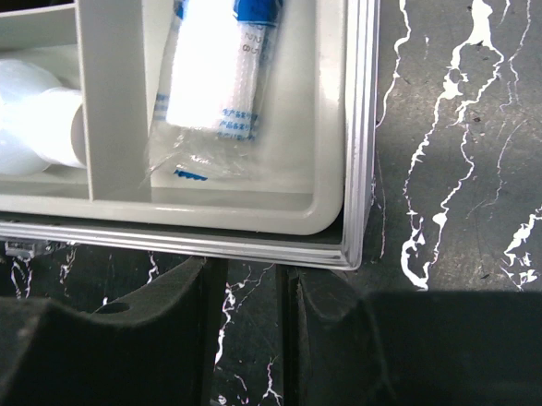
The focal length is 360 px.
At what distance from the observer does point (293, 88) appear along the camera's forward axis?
149 millimetres

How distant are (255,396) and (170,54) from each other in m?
0.224

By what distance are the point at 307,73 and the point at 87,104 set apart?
0.290ft

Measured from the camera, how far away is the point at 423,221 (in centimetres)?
20.2

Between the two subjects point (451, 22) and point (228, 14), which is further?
point (451, 22)

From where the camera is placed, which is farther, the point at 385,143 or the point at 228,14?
the point at 385,143

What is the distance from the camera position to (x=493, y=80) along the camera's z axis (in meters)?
0.181

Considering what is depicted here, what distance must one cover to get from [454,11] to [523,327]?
0.197 m

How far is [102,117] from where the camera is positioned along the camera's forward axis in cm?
14.9

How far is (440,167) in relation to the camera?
0.640 ft

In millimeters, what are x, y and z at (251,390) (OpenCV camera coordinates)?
(-14, 131, 254)

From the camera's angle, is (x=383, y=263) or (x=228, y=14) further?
(x=383, y=263)

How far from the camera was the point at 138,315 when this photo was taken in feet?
0.214

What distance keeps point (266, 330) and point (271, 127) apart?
0.484 feet

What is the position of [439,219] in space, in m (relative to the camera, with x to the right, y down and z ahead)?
(0.093, 0.009, 0.200)

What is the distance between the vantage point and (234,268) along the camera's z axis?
0.243 metres

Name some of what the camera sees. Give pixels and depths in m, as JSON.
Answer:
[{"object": "white tube", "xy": [217, 57], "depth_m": 0.150}]

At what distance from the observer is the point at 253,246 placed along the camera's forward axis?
112mm
